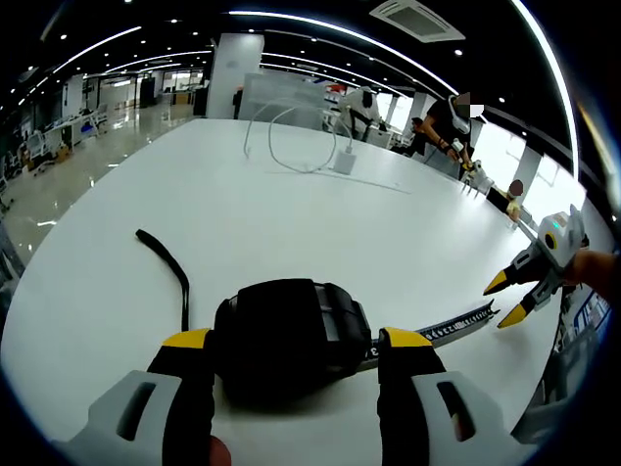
The distance between the lens and point (x=197, y=163) is 15 inches.
Relative to the camera, point (x=247, y=188) sits at a depth of 13 inches.
For the case @ (x=291, y=336) versus point (x=377, y=188), closer to the camera is the case @ (x=291, y=336).
Looking at point (x=414, y=106) and point (x=374, y=64), what sits nearer the lens is point (x=374, y=64).
Point (x=374, y=64) and the case @ (x=291, y=336) are 258 inches apart.
Point (x=311, y=135) sits deeper in the scene than point (x=244, y=155), by 15 inches.
Going straight from point (x=311, y=135) to point (x=247, y=188) covers 25 inches.
